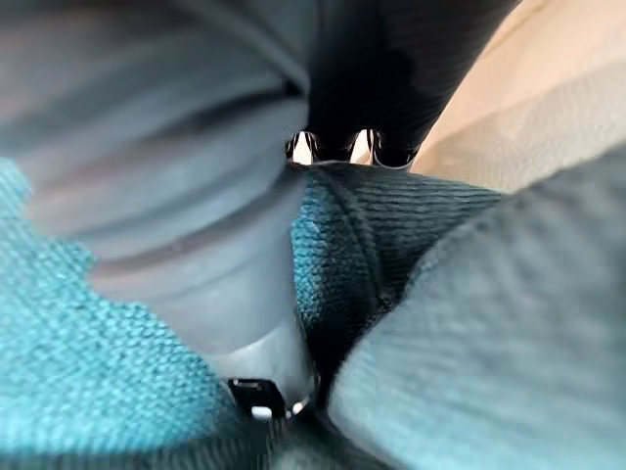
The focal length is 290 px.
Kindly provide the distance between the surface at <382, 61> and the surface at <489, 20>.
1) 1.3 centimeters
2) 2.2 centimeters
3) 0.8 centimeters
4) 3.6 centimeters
4
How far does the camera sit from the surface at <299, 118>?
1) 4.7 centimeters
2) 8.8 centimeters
1
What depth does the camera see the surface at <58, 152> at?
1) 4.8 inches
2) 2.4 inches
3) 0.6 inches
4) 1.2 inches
4
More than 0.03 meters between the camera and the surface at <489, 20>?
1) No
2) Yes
2
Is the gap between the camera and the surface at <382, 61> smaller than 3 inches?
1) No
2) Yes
1
